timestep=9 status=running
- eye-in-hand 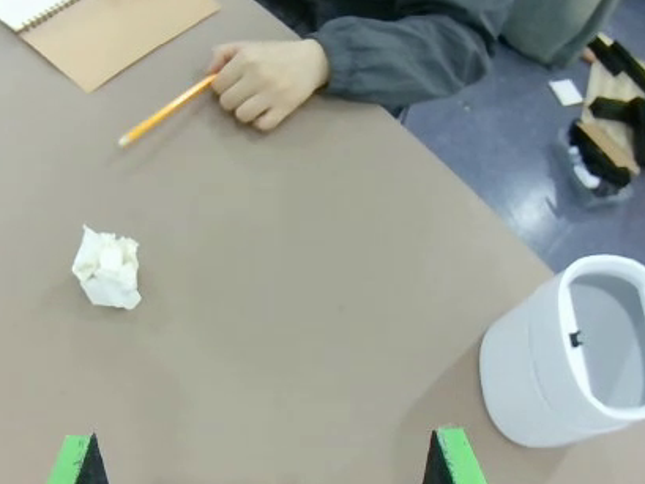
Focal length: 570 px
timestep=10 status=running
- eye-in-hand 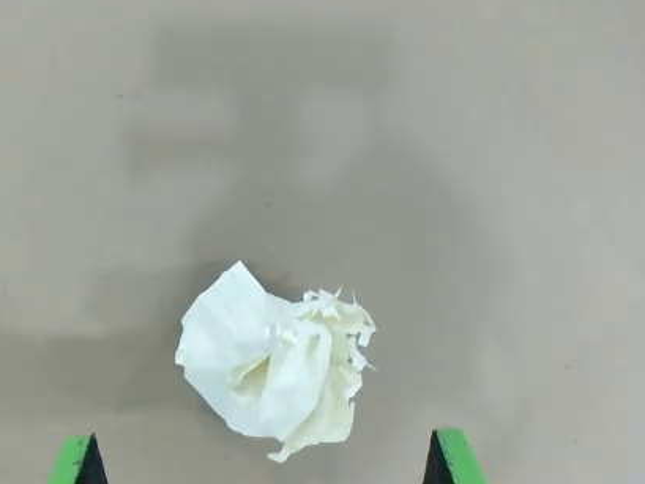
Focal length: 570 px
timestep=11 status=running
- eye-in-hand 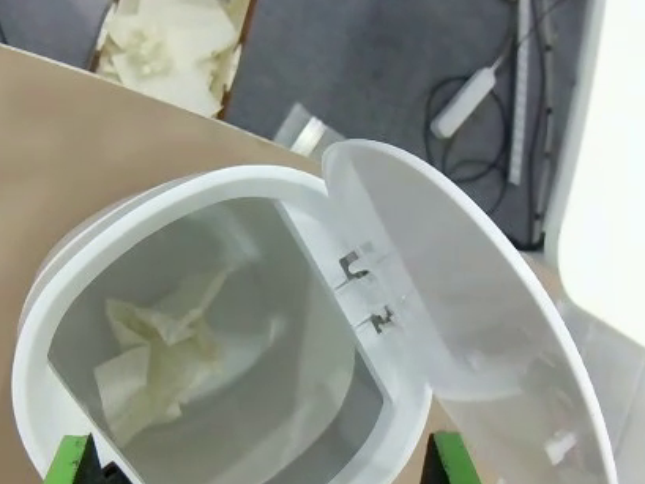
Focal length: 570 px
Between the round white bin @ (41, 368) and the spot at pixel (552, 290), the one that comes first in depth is the round white bin @ (41, 368).
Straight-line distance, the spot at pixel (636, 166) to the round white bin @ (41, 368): 500 mm.
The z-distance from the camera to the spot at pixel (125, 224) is 152 mm.
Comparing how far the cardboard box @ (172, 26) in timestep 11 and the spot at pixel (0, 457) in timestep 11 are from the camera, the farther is the cardboard box @ (172, 26) in timestep 11.
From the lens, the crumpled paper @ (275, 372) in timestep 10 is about 154 mm away.
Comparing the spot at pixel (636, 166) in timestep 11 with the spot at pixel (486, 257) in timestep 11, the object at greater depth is the spot at pixel (636, 166) in timestep 11.
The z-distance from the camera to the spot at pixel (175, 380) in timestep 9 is 447 mm.
